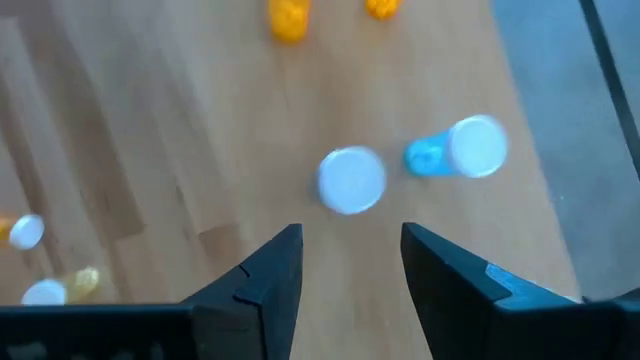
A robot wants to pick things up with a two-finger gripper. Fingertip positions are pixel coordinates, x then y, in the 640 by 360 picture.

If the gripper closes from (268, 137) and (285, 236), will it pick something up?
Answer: No

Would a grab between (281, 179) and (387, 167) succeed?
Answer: Yes

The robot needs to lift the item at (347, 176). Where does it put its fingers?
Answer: [[332, 132], [341, 230]]

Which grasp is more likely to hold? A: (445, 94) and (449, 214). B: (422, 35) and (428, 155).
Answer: A

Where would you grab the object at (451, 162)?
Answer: [[437, 109], [454, 198]]

